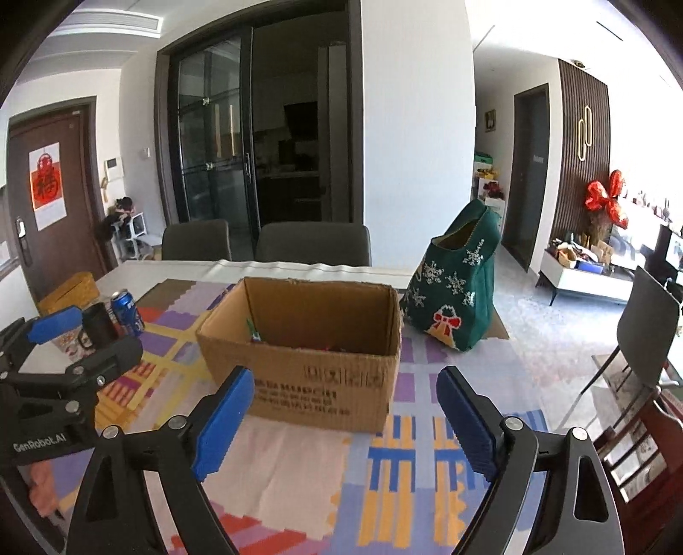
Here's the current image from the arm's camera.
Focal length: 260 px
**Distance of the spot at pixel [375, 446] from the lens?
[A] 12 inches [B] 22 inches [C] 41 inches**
[A]

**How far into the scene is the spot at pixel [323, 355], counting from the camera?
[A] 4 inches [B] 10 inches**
[B]

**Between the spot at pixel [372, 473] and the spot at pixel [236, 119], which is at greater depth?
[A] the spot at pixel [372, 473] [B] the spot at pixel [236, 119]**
[B]

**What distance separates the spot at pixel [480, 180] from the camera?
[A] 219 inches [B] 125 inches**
[B]

